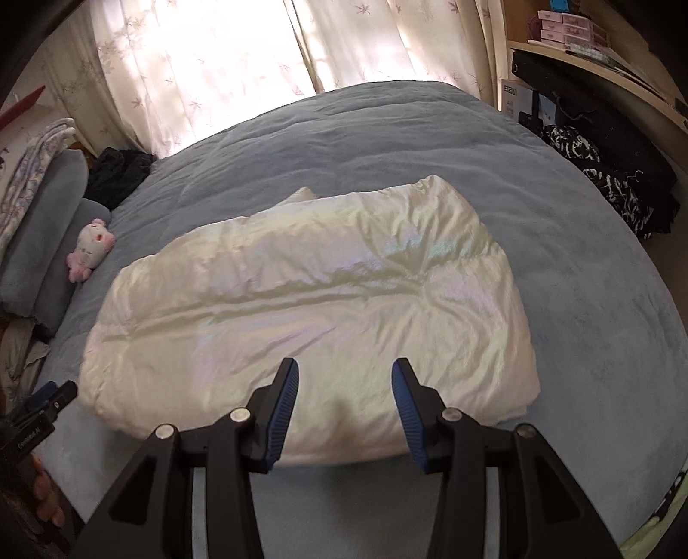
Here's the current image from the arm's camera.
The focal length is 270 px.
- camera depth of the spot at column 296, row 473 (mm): 204
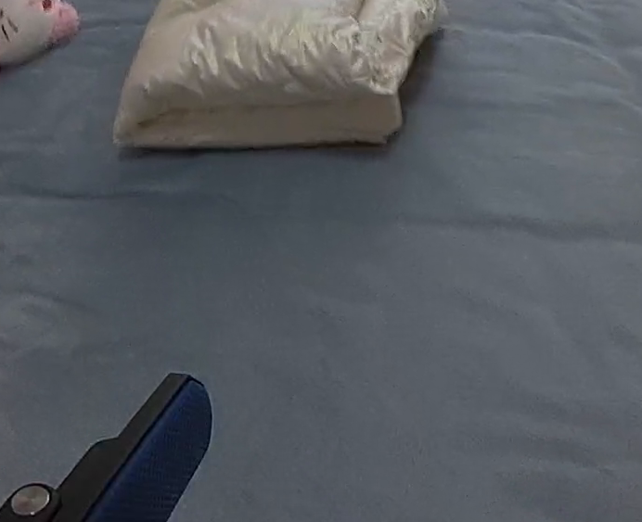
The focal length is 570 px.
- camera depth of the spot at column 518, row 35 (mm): 659
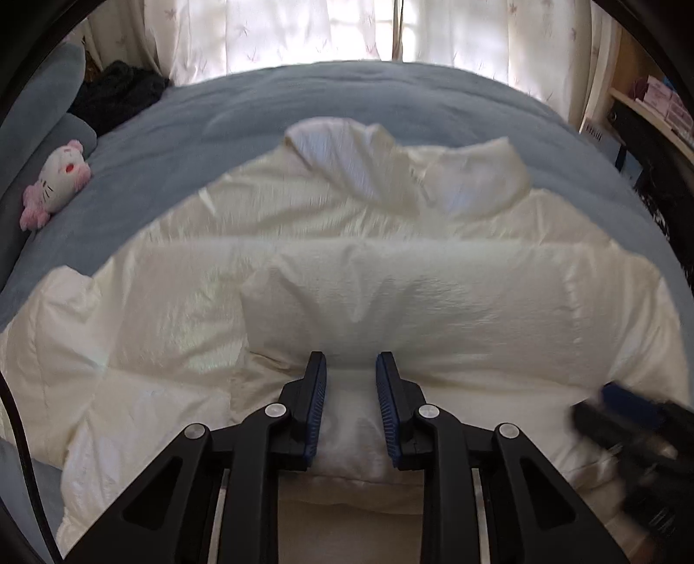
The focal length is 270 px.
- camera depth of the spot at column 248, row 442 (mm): 62
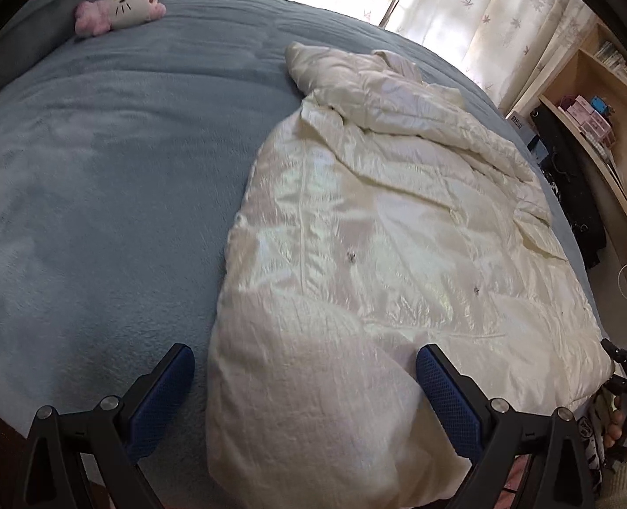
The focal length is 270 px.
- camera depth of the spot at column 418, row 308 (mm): 148
